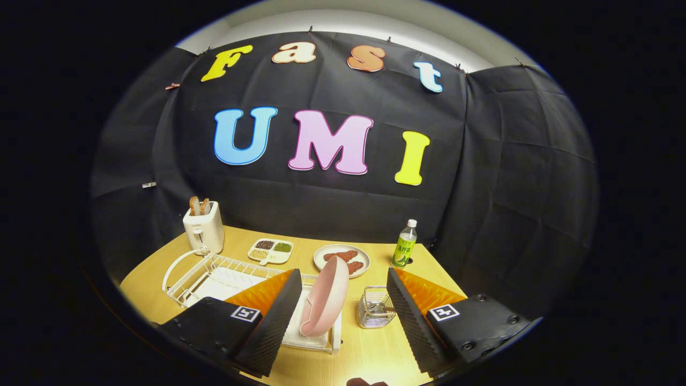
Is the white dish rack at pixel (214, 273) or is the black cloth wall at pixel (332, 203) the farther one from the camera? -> The black cloth wall
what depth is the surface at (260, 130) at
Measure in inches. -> 25.0 inches
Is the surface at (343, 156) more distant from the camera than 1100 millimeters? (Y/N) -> N
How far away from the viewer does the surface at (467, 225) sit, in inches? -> 33.0 inches
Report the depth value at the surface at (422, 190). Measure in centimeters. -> 86.4 centimeters
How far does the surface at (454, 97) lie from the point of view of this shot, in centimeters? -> 74.8 centimeters
